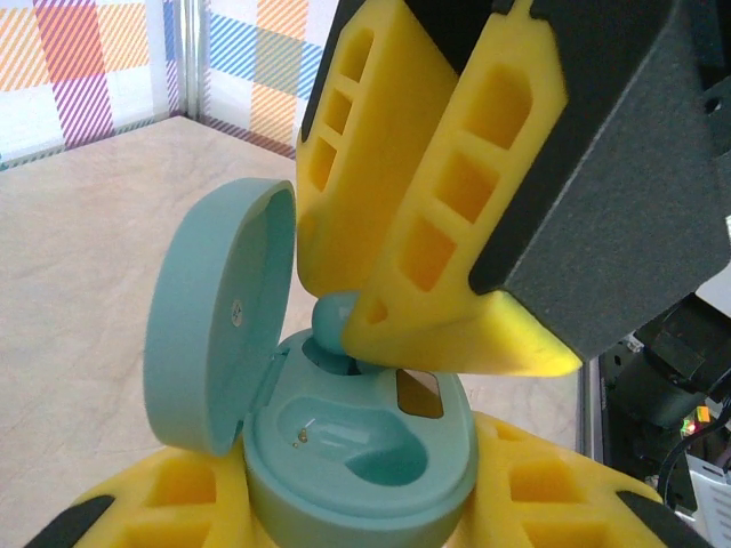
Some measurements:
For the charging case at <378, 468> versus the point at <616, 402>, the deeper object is the point at <616, 402>.
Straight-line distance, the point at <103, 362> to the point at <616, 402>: 46.4 cm.
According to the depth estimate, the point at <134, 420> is 32.8 cm from the camera.
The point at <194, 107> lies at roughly 82.5 cm from the camera.
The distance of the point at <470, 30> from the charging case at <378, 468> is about 8.4 cm.
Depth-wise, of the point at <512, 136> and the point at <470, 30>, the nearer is the point at <512, 136>.
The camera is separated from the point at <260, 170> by 68.1 cm.
